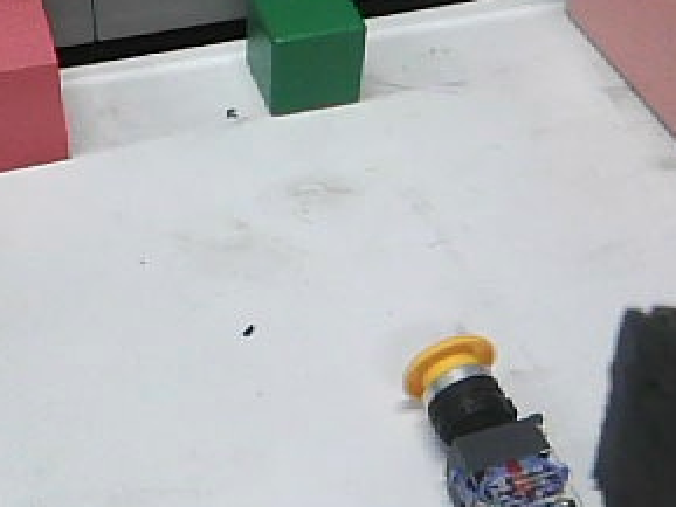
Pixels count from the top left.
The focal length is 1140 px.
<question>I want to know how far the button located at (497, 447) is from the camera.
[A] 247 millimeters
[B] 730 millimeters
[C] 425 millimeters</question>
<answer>C</answer>
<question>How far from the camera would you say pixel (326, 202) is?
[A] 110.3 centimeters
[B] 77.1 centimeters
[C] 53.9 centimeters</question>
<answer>C</answer>
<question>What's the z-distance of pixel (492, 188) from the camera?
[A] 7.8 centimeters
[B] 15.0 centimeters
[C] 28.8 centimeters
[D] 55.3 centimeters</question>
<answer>D</answer>
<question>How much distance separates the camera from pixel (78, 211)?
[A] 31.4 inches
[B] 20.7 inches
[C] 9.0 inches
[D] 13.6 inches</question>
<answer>B</answer>
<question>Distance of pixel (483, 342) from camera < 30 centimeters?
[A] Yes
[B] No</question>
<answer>B</answer>
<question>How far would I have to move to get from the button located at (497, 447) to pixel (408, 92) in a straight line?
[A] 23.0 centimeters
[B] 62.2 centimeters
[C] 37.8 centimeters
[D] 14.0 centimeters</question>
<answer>A</answer>
